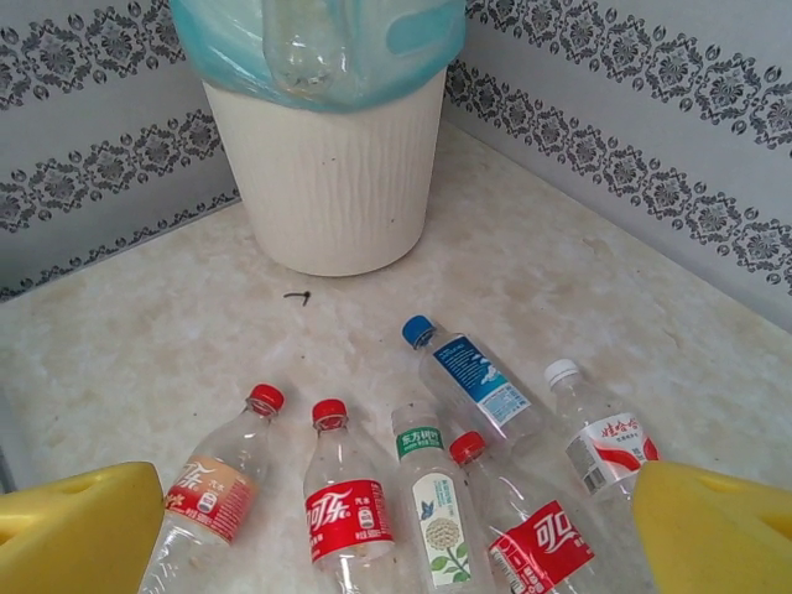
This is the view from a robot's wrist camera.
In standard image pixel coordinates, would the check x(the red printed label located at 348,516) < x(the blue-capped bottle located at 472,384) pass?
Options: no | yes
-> yes
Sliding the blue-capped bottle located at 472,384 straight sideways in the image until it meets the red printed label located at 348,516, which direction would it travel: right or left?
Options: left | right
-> left
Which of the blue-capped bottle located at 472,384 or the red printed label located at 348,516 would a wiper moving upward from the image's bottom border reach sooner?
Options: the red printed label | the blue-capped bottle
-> the red printed label
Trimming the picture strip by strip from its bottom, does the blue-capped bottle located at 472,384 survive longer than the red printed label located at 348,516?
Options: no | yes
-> yes
